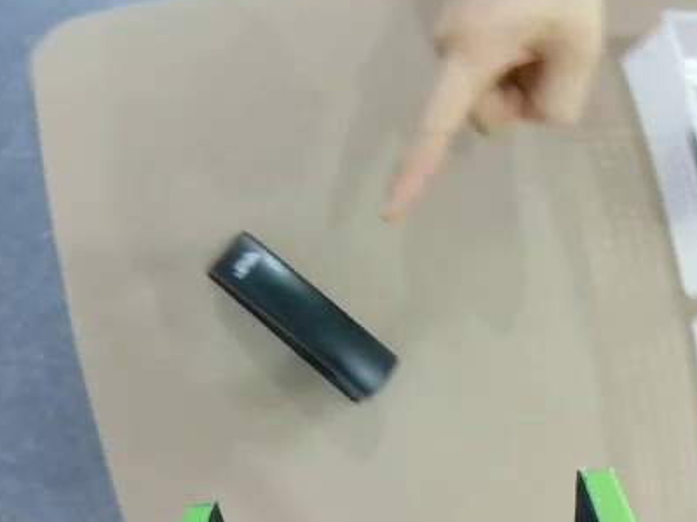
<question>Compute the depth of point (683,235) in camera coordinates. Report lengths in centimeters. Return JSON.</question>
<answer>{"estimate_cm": 43.5}</answer>
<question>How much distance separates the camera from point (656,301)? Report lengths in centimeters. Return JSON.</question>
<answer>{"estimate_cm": 44.2}</answer>
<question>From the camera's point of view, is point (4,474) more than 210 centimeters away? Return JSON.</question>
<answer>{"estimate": false}</answer>
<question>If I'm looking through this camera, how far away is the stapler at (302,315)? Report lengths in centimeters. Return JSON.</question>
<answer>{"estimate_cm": 32.8}</answer>
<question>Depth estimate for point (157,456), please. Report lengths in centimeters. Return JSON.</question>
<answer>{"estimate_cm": 35.1}</answer>
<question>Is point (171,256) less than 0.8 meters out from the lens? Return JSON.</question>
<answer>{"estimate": true}</answer>
